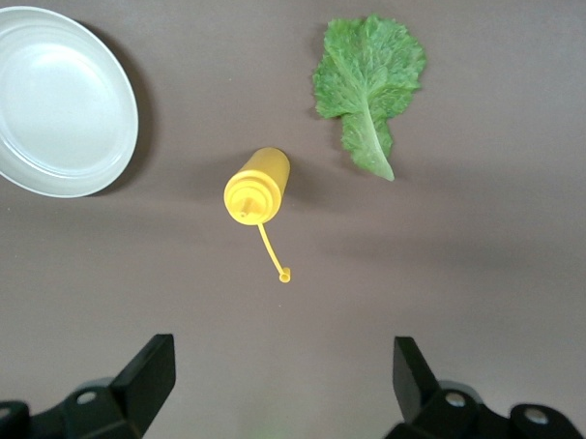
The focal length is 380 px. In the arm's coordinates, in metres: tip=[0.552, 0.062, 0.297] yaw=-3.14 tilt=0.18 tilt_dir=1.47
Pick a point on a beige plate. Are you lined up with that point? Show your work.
Beige plate: at (64, 101)
Spot straight below the gripper: (304, 186)
Gap right in the picture ≈ -0.269 m
Gap up in the picture ≈ 0.103 m
Picture right, in the arm's axes = (cos(yaw), sin(yaw)) = (cos(-3.14), sin(-3.14)) = (-1.000, -0.002)
Picture up, in the arm's axes = (-sin(yaw), cos(yaw)) = (0.002, -1.000)
Move = gap right * picture right + gap up * picture up = -0.269 * (-1.000, -0.002) + 0.103 * (0.002, -1.000) = (0.269, -0.102) m
Goal = tip + move = (0.552, 0.062) + (0.269, -0.102) = (0.821, -0.040) m
Distance to move = sqrt(0.269^2 + (-0.102)^2) = 0.288 m
Lined up (within 0.02 m)? 0.288 >= 0.02, so no
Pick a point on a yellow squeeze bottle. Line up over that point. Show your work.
Yellow squeeze bottle: at (256, 186)
Spot straight below the gripper: (304, 186)
Gap right in the picture ≈ -0.034 m
Gap up in the picture ≈ 0.036 m
Picture right, in the arm's axes = (cos(yaw), sin(yaw)) = (cos(-3.14), sin(-3.14)) = (-1.000, -0.002)
Picture up, in the arm's axes = (-sin(yaw), cos(yaw)) = (0.002, -1.000)
Move = gap right * picture right + gap up * picture up = -0.034 * (-1.000, -0.002) + 0.036 * (0.002, -1.000) = (0.034, -0.036) m
Goal = tip + move = (0.552, 0.062) + (0.034, -0.036) = (0.586, 0.026) m
Distance to move = sqrt(0.034^2 + (-0.036)^2) = 0.050 m
Lined up already (within 0.02 m)? 0.050 >= 0.02, so no
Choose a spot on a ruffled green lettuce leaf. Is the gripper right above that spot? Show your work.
Ruffled green lettuce leaf: at (369, 73)
Spot straight below the gripper: (304, 186)
Gap right in the picture ≈ 0.071 m
Gap up in the picture ≈ 0.127 m
Picture right, in the arm's axes = (cos(yaw), sin(yaw)) = (cos(-3.14), sin(-3.14)) = (-1.000, -0.002)
Picture up, in the arm's axes = (-sin(yaw), cos(yaw)) = (0.002, -1.000)
Move = gap right * picture right + gap up * picture up = 0.071 * (-1.000, -0.002) + 0.127 * (0.002, -1.000) = (-0.071, -0.127) m
Goal = tip + move = (0.552, 0.062) + (-0.071, -0.127) = (0.481, -0.065) m
Distance to move = sqrt((-0.071)^2 + (-0.127)^2) = 0.145 m
Lined up (within 0.02 m)? 0.145 >= 0.02, so no
